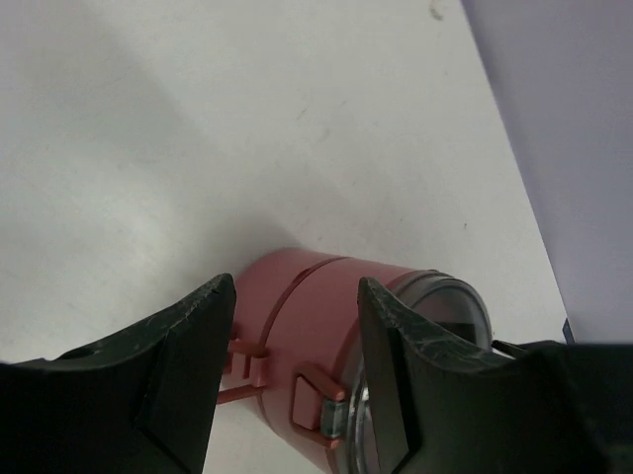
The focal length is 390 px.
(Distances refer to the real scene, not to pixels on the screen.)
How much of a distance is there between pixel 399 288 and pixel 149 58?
0.22 meters

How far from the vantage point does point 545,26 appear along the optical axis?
17.55 inches

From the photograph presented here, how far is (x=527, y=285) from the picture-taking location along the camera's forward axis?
0.68 m

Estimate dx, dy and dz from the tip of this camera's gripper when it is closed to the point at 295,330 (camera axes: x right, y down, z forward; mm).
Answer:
(-3, 38, 88)

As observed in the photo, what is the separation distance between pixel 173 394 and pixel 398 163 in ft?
1.28

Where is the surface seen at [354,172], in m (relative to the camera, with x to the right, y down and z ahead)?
(0.046, -0.069, 0.390)

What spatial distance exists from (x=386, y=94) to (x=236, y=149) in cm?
19.4

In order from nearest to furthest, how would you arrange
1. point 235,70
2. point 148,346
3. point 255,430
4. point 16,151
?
point 148,346 → point 16,151 → point 235,70 → point 255,430

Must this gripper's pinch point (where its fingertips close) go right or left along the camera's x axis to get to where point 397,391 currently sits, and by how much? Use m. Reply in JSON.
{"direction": "right", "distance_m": 0.023}

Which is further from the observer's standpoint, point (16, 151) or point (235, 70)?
point (235, 70)

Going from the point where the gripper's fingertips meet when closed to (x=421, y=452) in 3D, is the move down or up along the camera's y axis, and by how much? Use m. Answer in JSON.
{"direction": "down", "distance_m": 0.022}

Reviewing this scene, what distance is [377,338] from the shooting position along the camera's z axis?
100mm

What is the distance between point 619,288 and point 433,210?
49.9cm

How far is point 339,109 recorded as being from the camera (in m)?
0.37

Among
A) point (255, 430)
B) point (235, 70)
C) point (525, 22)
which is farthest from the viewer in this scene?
point (525, 22)

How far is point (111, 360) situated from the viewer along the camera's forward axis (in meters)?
0.07

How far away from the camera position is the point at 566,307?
844 millimetres

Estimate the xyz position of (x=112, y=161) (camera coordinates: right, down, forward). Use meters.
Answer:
(-0.128, -0.052, 0.251)

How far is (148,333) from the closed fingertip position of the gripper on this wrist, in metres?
0.07

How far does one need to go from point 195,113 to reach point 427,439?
273 millimetres

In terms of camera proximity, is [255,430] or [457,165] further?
[457,165]

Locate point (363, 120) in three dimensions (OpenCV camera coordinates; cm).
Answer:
(5.5, -12.2, 39.3)

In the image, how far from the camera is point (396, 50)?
0.42 m

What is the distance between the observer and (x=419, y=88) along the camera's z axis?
0.45 m

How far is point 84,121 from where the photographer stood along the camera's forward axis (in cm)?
23.9

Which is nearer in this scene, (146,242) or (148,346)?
(148,346)

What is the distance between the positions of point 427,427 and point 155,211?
249 millimetres
